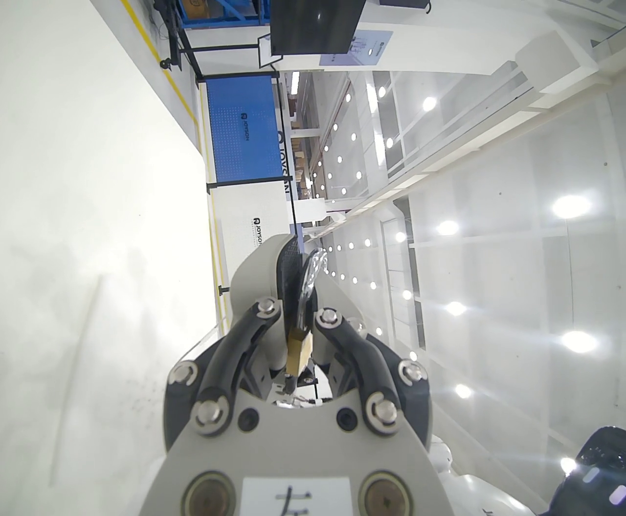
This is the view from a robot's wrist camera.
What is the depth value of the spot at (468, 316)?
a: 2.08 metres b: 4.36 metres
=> b
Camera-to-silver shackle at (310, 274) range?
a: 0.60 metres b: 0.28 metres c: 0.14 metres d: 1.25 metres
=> c
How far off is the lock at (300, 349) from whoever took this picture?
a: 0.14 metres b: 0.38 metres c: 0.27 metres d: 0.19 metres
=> a
